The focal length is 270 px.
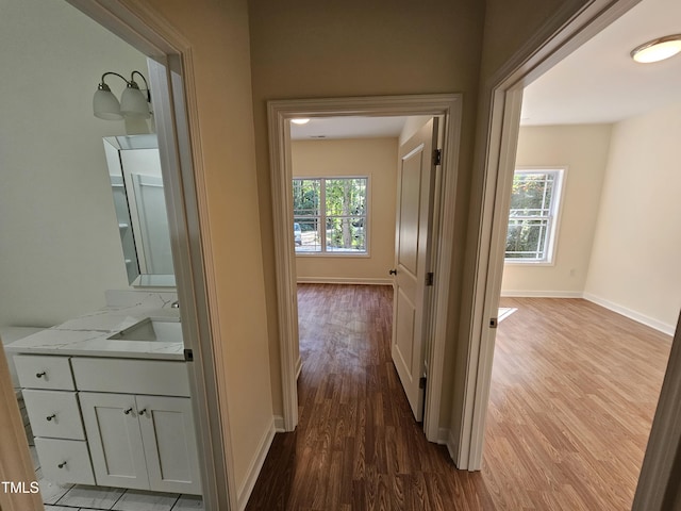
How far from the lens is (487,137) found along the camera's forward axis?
1.32 m

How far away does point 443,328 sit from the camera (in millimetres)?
1673

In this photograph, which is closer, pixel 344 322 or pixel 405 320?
pixel 405 320

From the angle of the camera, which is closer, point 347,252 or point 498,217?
point 498,217

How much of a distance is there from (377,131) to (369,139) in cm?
52

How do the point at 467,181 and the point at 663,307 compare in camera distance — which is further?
the point at 663,307

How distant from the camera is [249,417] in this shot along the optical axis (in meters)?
1.53

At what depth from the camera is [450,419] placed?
5.87 ft

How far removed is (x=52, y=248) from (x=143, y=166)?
2.97 ft

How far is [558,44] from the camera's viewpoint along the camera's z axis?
0.90 m

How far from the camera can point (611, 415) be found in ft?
6.78

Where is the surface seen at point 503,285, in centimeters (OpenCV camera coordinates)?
(284, 53, 475)

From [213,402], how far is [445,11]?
2.20 metres

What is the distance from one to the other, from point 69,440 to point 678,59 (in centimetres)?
497

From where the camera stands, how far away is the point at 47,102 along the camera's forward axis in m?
1.66

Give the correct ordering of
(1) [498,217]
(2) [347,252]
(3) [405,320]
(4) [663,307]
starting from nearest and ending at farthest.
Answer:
(1) [498,217]
(3) [405,320]
(4) [663,307]
(2) [347,252]

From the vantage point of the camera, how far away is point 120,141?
1.70 meters

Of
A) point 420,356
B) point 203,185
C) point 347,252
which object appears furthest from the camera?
point 347,252

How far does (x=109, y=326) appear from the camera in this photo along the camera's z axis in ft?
4.97

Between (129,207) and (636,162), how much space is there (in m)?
5.89

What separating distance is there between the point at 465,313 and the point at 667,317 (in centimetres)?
378

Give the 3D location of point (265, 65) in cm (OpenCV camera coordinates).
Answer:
(-42, -107, 154)

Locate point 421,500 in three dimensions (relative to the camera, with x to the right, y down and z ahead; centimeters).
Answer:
(44, 132, 147)
